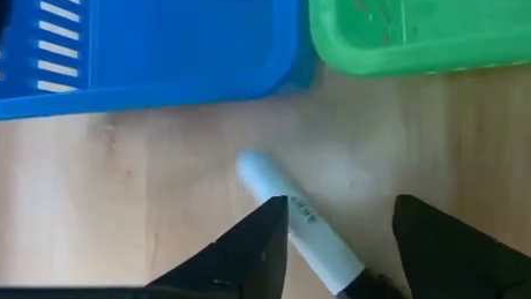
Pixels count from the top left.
The up/down offset of the marker at (364, 290) from the tool axis, in the end effector's frame, is 1.9 cm down.
Along its own axes, the gripper should go toward the blue basket at (156, 22) by 6.6 cm left and 5.2 cm up.
The horizontal offset in the image from the tool tip to the marker at (364, 290) is 0.5 cm right.
The camera's distance to the marker at (364, 290) comes out to 10.6 cm.
